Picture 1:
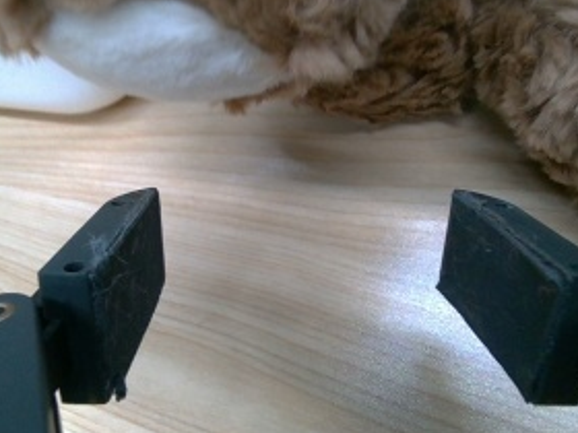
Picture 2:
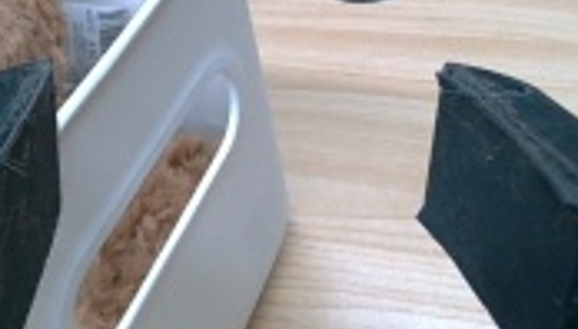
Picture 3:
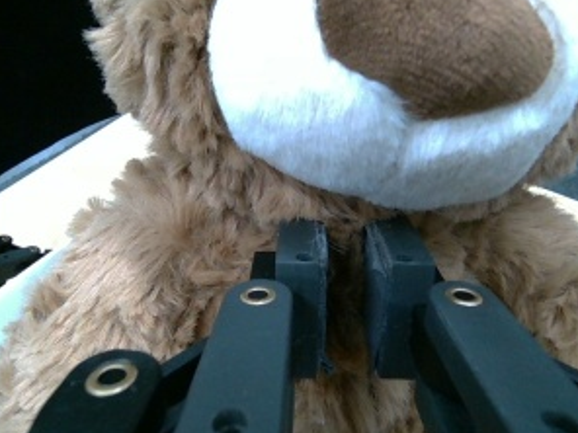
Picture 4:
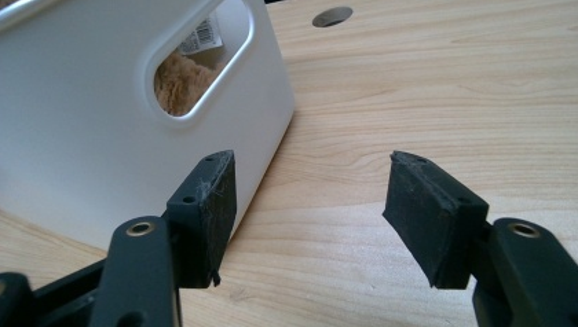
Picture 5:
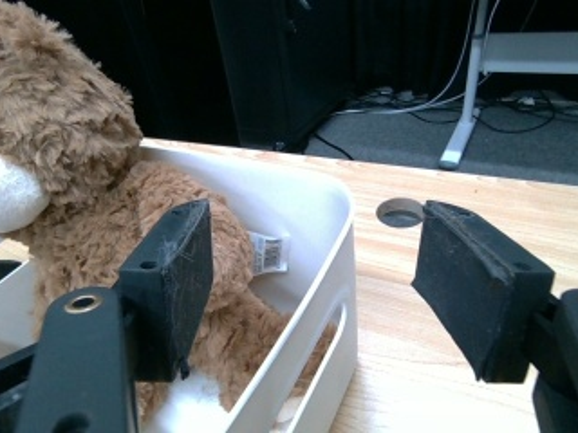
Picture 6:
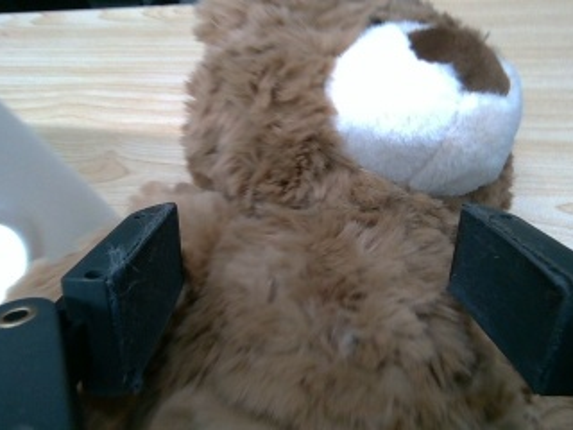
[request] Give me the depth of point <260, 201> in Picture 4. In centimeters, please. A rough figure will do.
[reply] 21 cm
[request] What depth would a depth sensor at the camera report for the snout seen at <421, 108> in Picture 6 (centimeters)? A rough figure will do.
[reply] 11 cm
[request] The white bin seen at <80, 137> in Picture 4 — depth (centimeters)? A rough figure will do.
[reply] 10 cm
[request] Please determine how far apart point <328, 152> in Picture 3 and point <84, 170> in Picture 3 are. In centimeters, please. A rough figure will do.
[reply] 46 cm
